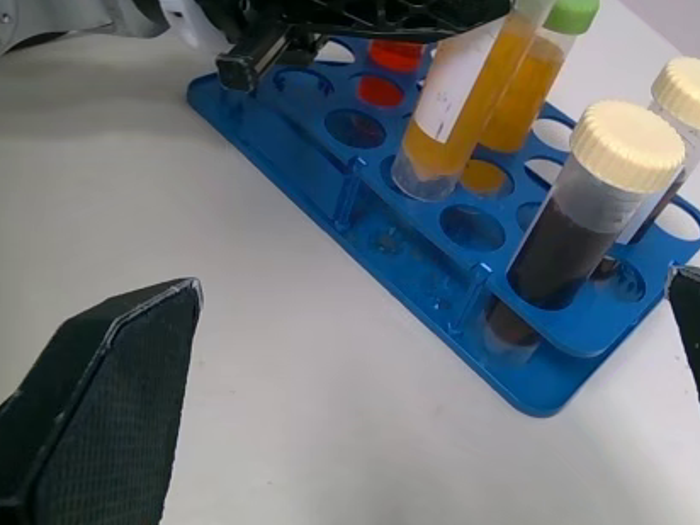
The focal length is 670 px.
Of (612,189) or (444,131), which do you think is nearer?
(612,189)

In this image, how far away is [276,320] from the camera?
0.274 metres

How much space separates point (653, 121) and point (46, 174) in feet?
0.808

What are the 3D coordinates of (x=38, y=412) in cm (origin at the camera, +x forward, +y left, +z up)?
(6.5, 3.0, -1.4)

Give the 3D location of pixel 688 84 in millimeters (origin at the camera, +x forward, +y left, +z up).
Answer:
(247, -127, 67)

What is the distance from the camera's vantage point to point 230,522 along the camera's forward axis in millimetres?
216

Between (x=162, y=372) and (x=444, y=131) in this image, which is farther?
(x=444, y=131)

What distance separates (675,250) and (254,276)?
0.190 metres

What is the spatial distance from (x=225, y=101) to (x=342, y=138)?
84mm

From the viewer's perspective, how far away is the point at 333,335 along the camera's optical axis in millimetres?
275

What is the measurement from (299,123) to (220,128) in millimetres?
64

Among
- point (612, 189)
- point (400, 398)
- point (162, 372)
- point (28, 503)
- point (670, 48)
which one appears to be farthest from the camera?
point (670, 48)

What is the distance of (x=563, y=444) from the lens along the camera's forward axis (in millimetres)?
264

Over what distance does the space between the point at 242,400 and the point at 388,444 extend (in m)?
0.056

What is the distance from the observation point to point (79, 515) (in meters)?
0.065

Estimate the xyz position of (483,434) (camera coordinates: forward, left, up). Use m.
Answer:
(0.259, -0.051, -0.066)

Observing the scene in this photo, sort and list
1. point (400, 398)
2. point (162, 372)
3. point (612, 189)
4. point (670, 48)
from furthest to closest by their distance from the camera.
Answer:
point (670, 48), point (400, 398), point (612, 189), point (162, 372)

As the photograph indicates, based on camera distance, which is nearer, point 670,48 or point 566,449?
point 566,449

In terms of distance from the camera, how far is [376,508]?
229 millimetres

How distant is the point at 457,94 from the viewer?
0.249 metres

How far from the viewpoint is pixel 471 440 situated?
0.256m

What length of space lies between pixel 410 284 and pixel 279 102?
9.9 cm

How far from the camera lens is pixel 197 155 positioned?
328 millimetres
